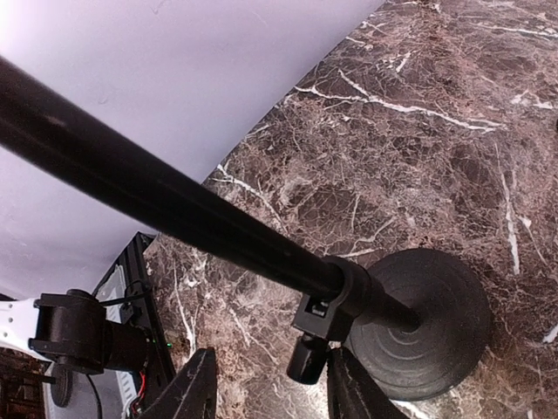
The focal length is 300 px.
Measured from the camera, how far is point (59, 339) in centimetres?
22.8

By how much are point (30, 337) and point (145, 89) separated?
33.9 cm

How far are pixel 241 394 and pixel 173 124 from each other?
0.36 metres

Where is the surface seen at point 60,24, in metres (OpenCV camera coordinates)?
(-0.265, -0.233, 0.261)

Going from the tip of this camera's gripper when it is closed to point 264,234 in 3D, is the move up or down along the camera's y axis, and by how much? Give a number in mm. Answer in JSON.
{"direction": "up", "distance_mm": 46}

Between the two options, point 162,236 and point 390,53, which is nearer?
point 390,53

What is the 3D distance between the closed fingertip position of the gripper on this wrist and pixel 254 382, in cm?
18.7

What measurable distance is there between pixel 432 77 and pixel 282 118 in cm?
20.3

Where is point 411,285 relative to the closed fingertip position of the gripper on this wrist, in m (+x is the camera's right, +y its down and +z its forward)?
(0.100, 0.001, 0.100)

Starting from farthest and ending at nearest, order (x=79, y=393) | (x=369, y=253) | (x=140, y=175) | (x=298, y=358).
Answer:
1. (x=79, y=393)
2. (x=369, y=253)
3. (x=298, y=358)
4. (x=140, y=175)

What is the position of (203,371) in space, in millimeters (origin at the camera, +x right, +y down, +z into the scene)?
(-20, 48, 78)

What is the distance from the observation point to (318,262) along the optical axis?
3.29 inches

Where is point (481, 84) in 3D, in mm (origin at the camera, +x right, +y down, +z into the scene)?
(216, -129, 235)

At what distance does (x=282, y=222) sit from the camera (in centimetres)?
31.4

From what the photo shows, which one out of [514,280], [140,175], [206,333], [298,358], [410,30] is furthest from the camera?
[410,30]

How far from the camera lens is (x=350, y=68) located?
36.0 centimetres

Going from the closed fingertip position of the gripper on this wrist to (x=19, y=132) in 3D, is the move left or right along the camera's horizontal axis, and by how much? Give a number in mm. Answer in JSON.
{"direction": "left", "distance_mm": 37}

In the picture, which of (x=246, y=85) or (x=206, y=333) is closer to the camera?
(x=206, y=333)

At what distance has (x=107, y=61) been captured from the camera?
0.32 m

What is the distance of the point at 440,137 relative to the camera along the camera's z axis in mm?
244

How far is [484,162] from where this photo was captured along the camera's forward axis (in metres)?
0.21

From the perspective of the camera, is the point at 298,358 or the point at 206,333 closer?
the point at 298,358

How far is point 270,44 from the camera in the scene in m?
0.41

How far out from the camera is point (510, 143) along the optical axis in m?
0.20

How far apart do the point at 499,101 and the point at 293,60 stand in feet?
1.05

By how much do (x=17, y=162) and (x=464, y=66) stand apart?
1.967ft

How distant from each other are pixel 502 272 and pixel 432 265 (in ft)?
0.19
